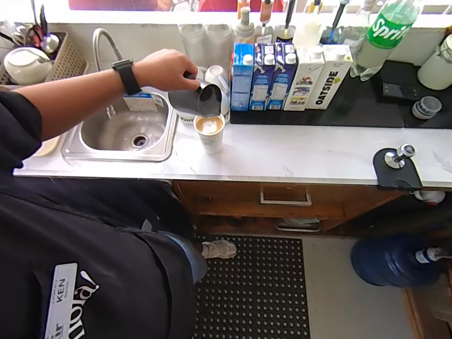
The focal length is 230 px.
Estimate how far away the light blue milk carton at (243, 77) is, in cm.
73.5
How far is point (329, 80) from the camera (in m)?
0.690
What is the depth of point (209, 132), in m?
0.665
